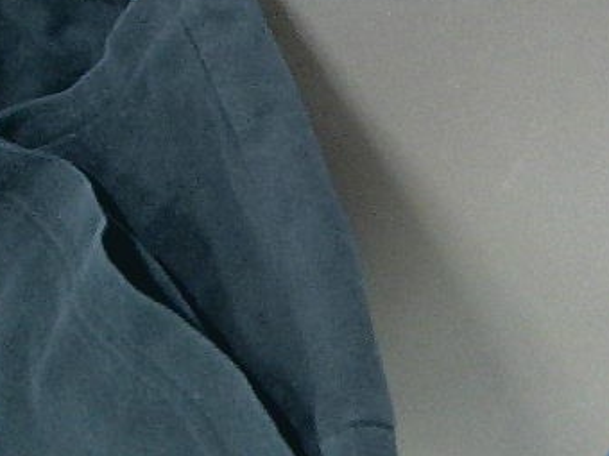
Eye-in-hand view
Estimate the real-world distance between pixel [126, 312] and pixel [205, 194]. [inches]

1.6 inches or so.

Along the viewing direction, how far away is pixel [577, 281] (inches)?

Somewhere near 10.1 inches.

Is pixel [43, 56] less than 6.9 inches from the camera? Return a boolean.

false

